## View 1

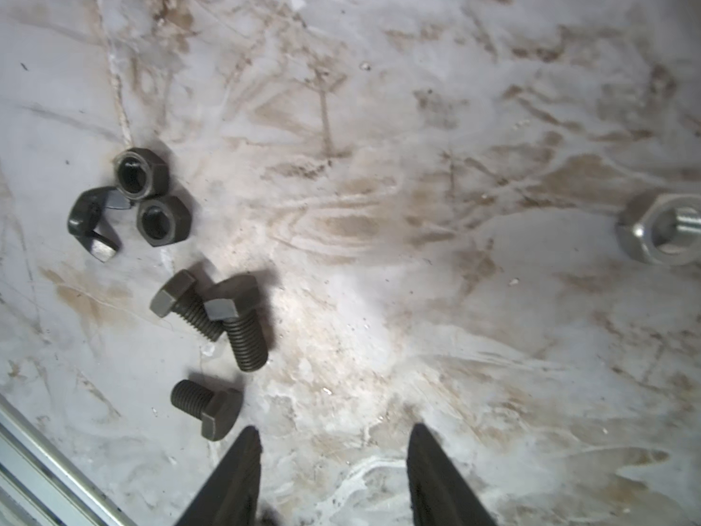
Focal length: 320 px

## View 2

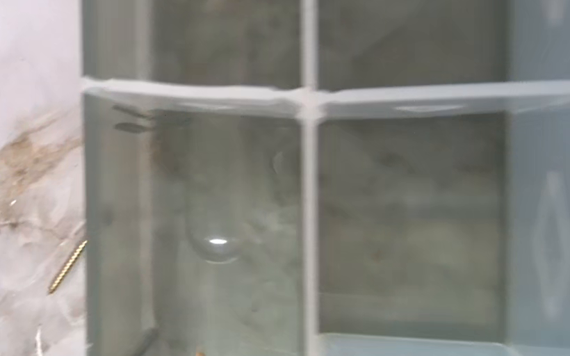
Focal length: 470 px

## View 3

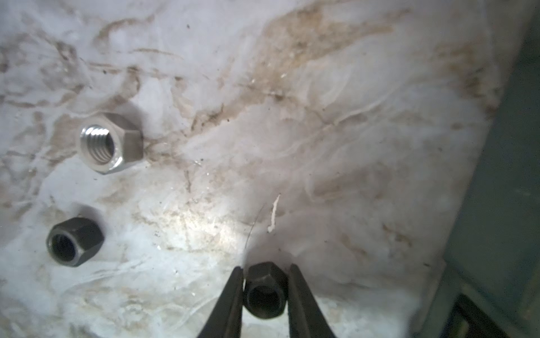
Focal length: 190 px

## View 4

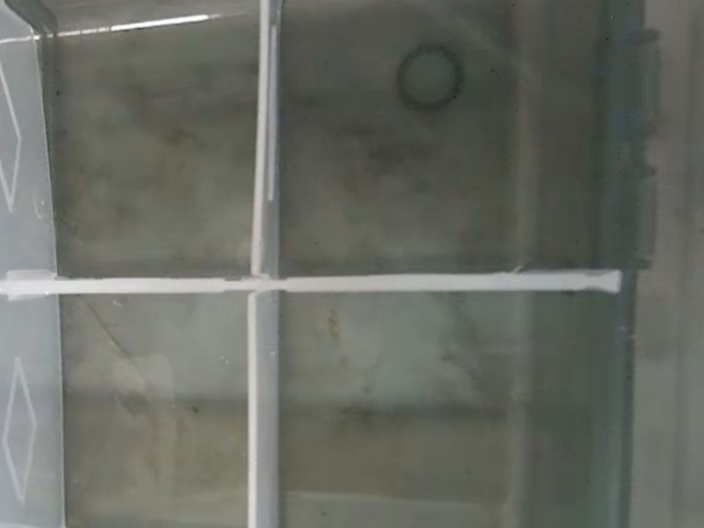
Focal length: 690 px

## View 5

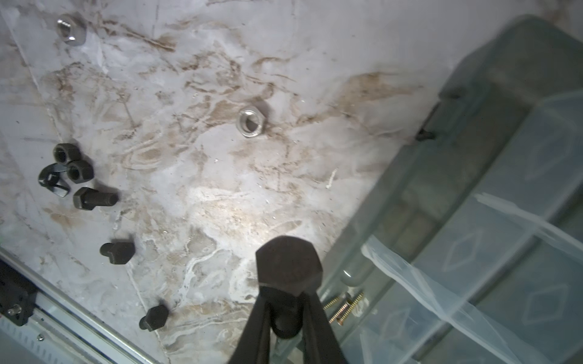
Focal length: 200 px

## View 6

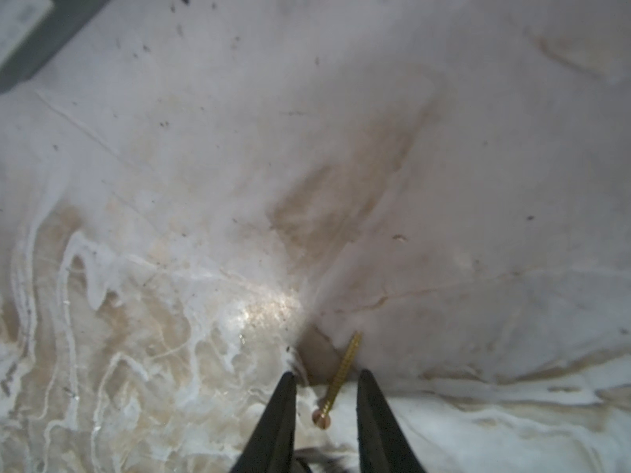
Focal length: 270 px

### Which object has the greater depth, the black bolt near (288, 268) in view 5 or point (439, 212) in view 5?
Point (439, 212) in view 5.

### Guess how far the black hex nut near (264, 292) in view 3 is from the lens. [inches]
About 3.6 inches.

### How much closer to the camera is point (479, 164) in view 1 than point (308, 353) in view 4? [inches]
2.6 inches.

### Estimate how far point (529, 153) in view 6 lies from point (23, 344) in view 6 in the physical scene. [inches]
About 8.0 inches.

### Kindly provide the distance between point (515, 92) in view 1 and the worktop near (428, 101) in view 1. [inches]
About 1.2 inches.

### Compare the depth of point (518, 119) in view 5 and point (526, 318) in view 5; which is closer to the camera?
Point (518, 119) in view 5.

